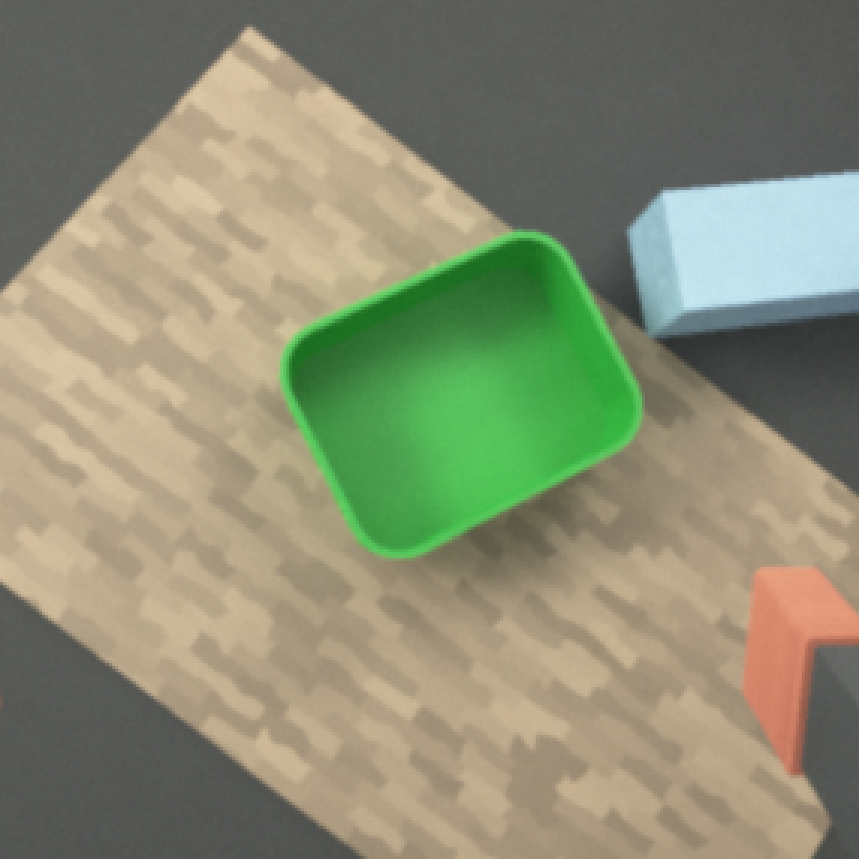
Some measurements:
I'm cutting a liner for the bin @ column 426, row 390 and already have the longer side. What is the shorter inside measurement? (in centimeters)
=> 10
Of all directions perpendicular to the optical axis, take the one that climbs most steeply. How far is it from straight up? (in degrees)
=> 81
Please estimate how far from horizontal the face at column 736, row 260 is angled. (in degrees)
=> 0
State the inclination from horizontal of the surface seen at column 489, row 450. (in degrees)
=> 0
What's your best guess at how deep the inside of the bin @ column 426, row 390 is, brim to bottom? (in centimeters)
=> 5
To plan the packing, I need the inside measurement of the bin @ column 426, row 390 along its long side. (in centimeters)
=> 14
